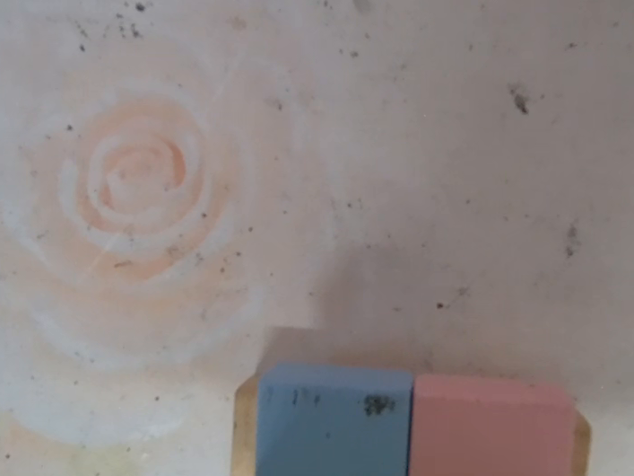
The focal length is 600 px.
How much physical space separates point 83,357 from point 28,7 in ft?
0.24

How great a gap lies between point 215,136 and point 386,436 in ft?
0.24

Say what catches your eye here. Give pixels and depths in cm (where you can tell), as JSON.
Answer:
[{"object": "tan plank", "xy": [241, 443]}, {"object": "light blue brick", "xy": [334, 434], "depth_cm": 10.9}, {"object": "pink brick", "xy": [492, 440], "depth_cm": 10.4}]

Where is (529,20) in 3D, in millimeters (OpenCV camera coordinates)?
(46, -43, 129)

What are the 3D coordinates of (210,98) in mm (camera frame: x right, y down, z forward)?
(-23, -28, 142)

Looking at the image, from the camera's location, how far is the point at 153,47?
0.471 ft

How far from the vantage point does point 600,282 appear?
0.13 m

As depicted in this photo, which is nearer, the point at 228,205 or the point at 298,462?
the point at 298,462

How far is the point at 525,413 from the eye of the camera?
10.3 centimetres

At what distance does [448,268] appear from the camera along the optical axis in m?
0.13

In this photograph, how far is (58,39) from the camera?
0.15 metres

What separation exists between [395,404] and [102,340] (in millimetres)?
77

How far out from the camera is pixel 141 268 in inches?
5.75

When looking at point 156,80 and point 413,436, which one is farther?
point 156,80

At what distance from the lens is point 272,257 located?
14.0 cm

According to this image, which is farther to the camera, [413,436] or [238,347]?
[238,347]

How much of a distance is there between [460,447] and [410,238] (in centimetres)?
4.6

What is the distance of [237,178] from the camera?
5.56 inches
